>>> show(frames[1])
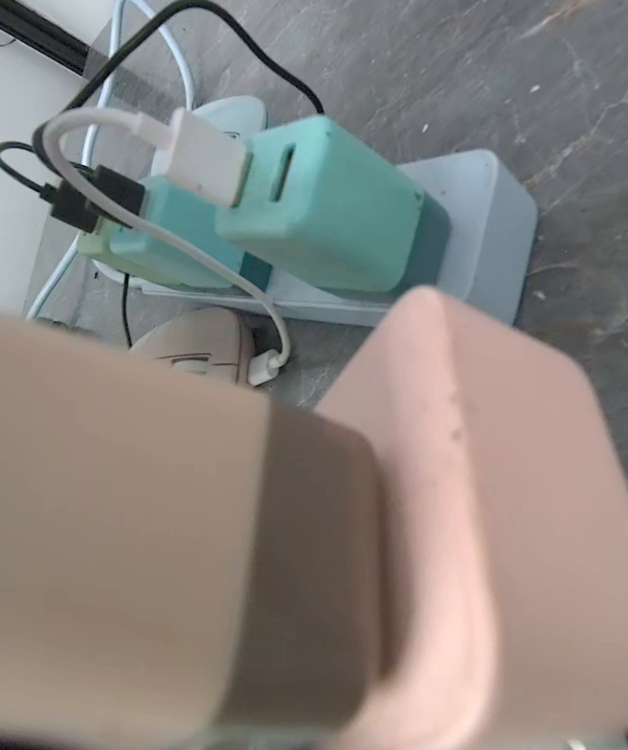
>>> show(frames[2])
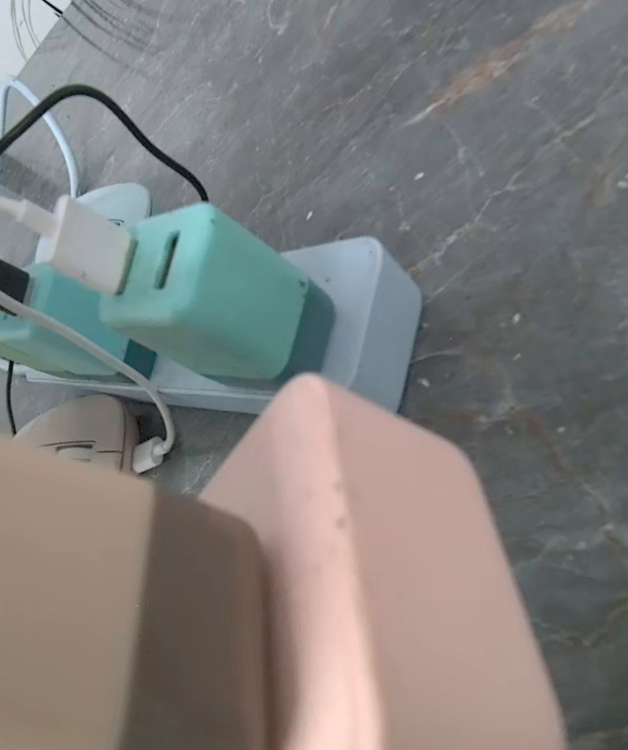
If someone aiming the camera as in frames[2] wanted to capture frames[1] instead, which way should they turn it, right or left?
left
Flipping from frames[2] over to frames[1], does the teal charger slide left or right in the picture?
right
